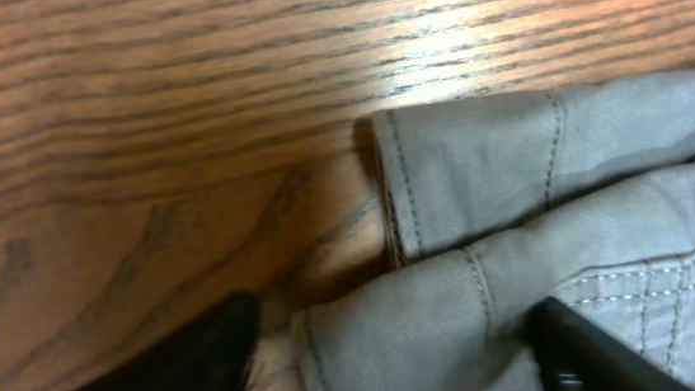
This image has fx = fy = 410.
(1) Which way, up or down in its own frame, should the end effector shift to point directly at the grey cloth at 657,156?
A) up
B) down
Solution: A
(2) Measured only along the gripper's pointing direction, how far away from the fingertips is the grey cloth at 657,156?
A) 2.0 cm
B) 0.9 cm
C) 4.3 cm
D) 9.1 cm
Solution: A
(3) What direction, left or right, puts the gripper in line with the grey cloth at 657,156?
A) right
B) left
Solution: A
